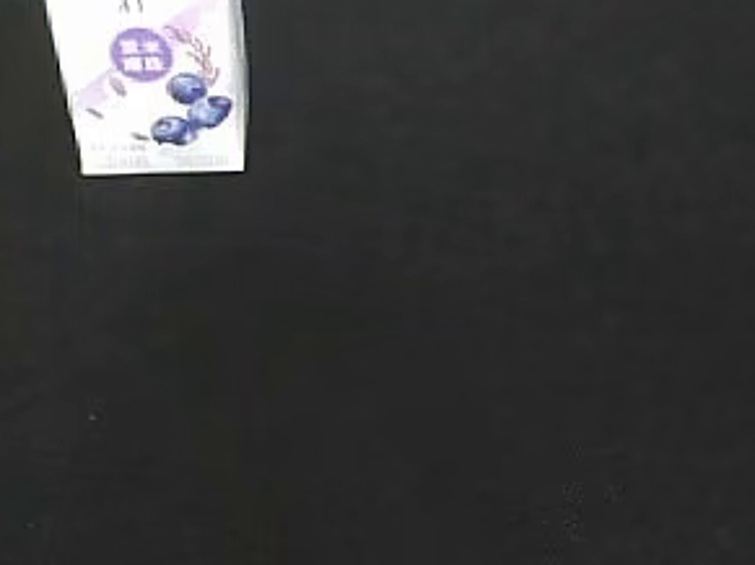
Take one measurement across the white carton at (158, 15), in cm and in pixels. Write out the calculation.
True size ≈ 5.4 cm
Edge pixels: (47, 20), (241, 12)
Size in the image = √((241 - 47)² + (20 - 12)²) = 194 px
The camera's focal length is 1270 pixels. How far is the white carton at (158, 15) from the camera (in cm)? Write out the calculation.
Distance = focal length · true size / size in the image = 1270 · 5.4 / 194 = 35.4 cm
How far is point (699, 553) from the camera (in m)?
0.30
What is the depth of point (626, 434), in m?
0.32
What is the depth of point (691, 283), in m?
0.35
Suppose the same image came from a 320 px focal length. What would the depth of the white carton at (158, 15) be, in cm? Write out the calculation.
Distance = focal length · true size / size in the image = 320 · 5.4 / 194 = 8.9 cm
